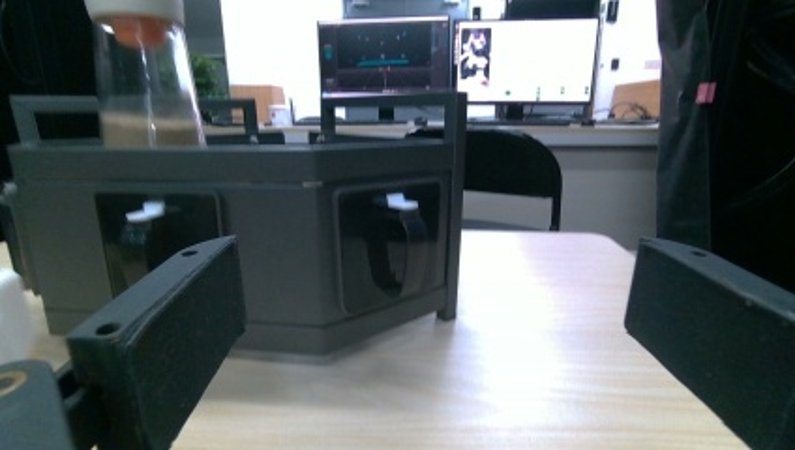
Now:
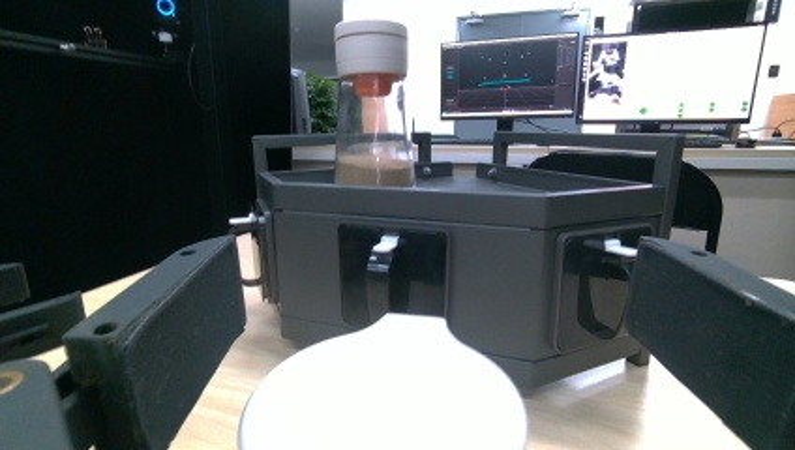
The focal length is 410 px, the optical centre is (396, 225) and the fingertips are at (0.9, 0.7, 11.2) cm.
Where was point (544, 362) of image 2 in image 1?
[335, 327]
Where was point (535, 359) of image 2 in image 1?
[323, 323]
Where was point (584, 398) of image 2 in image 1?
[384, 358]
